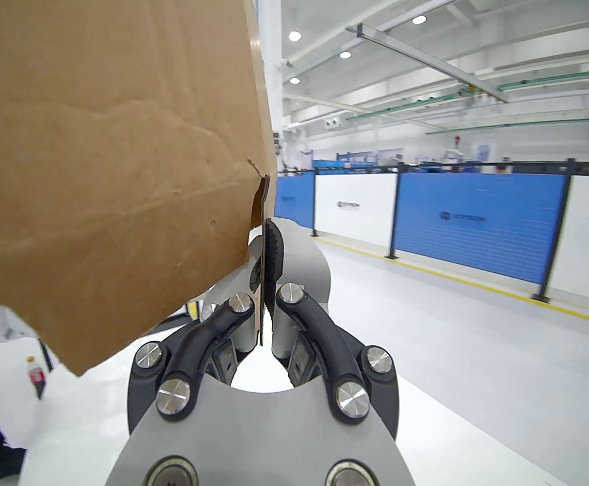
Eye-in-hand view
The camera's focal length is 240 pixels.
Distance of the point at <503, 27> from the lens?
I'd estimate 166.5 inches.
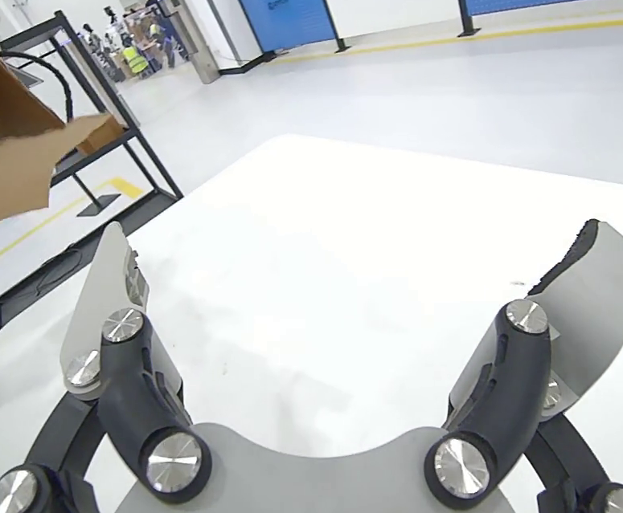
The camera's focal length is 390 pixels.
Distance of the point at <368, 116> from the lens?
I'd estimate 88.8 inches.
